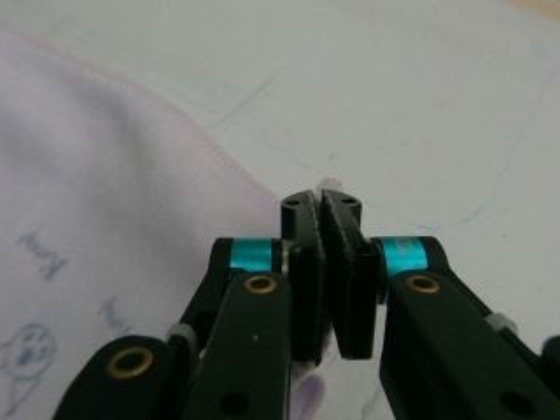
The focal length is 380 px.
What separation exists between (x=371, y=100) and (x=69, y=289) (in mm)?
176

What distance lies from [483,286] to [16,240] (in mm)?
199

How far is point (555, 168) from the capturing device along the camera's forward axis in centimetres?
19.3

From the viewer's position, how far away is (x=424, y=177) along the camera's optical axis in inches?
7.41

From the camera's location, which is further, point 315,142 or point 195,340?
point 315,142

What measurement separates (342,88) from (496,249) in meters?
0.118

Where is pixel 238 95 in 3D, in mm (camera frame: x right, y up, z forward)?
(-23, 65, 214)

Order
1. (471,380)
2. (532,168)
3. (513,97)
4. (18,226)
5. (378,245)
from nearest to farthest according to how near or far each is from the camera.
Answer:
(471,380) → (378,245) → (18,226) → (532,168) → (513,97)

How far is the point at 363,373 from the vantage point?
14.2cm

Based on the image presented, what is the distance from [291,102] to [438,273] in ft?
0.522

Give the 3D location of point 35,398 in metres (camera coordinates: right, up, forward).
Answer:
(-0.087, -0.067, 0.134)

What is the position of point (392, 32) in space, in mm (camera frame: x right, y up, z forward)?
(73, 116, 247)

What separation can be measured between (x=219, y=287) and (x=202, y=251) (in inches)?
2.44

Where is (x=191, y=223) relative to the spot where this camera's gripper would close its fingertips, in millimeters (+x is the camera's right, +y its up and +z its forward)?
(-40, 2, 23)

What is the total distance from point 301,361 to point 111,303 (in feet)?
0.295

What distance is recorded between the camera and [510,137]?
0.667ft

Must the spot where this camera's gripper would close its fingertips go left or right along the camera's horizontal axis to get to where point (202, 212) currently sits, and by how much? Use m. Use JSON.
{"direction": "left", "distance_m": 0.036}

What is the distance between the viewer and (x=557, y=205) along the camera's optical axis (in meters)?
0.182

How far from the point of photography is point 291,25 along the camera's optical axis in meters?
0.248

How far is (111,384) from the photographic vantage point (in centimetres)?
5.0

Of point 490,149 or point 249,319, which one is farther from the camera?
point 490,149

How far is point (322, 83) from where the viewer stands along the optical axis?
220 mm

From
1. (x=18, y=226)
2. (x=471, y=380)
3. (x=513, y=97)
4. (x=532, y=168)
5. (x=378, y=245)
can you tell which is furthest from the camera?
(x=513, y=97)

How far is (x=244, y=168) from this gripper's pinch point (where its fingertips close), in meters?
0.081

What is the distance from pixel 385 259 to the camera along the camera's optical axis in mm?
81

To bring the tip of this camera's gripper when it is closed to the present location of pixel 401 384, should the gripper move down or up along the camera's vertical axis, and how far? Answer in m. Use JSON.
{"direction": "down", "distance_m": 0.025}
